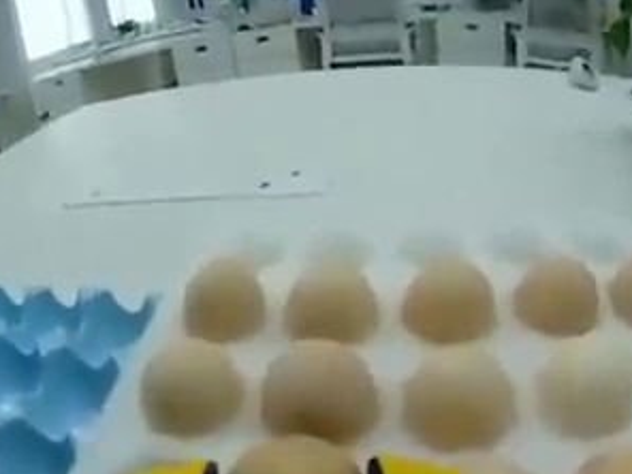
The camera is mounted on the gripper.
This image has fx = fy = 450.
- camera to the point at 419,22 distance pls
Give it in mm.
- 2306 mm
- Please tell me whether the point at 282,28 or the point at 628,338 is farther from the camera.
- The point at 282,28
- Give me the range from the camera to the point at 385,312. Give it in mm.
- 195 mm
- What's the depth of the point at 524,257 in this frame in mm?
- 204 mm
- Find the distance between the point at 434,306 and the camera. Give it in mm.
- 185 mm
- Find the distance between the point at 370,156 and the camera. Give it in mm.
- 453 mm
